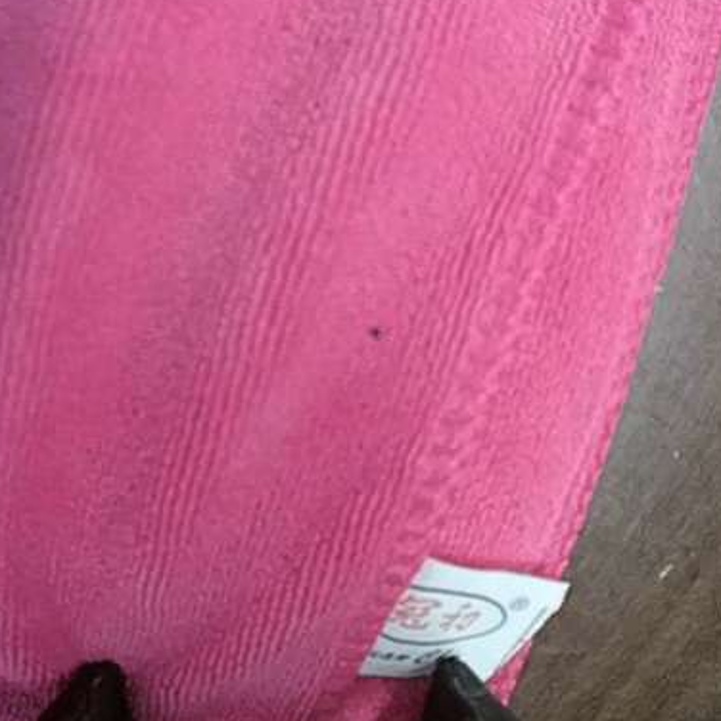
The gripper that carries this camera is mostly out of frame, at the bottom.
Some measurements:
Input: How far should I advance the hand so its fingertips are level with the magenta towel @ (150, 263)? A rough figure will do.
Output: 1 cm
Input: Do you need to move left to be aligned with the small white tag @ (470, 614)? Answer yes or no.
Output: no
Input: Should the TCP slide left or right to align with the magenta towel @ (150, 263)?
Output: left
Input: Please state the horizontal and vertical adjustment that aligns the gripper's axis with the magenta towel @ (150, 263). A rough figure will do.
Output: left by 2 cm, up by 7 cm
